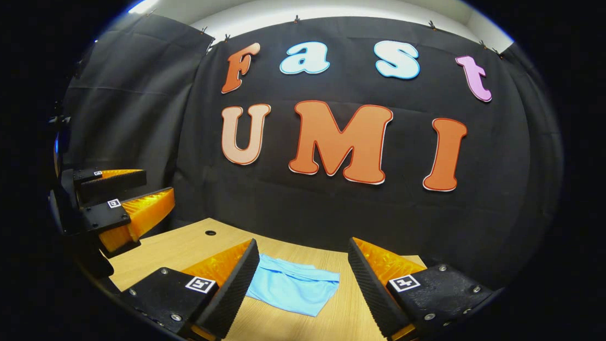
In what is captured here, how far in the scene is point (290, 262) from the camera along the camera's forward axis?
531mm

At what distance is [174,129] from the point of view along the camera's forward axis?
0.670 metres

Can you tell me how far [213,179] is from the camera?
772mm

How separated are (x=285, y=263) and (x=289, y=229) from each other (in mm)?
182

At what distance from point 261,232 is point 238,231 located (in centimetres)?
11.3

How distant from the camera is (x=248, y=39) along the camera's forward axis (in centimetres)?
66.2

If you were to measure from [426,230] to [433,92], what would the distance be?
0.585 m

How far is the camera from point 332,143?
57.8cm

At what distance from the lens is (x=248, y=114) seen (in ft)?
2.220

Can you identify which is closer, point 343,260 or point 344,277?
point 344,277

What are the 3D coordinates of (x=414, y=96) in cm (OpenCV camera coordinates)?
(39.2, -28.9, 47.2)

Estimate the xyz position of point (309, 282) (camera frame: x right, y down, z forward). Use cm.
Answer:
(2.1, 37.1, 41.3)

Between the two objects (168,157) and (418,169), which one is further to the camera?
(168,157)

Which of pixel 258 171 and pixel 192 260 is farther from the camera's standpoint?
pixel 258 171

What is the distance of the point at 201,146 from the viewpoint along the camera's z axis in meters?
0.754

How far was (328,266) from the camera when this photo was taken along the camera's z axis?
530 mm

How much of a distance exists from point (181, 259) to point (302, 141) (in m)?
0.634

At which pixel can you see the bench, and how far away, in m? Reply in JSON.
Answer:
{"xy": [168, 252], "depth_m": 0.408}
